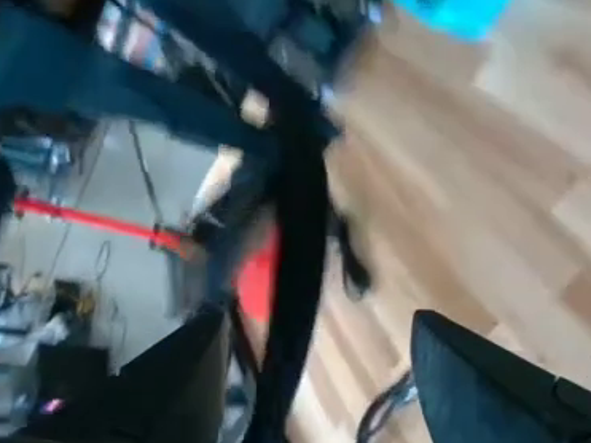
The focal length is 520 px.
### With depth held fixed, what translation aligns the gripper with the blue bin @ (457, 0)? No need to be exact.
14 cm to the right; 10 cm up

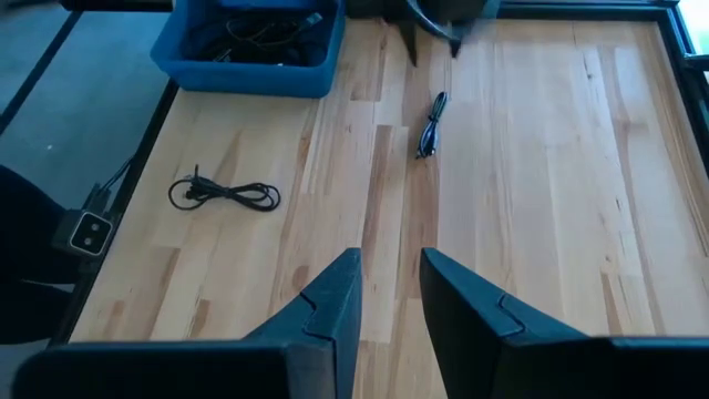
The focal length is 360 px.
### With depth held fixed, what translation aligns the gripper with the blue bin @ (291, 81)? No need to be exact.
11 cm to the left; 4 cm up

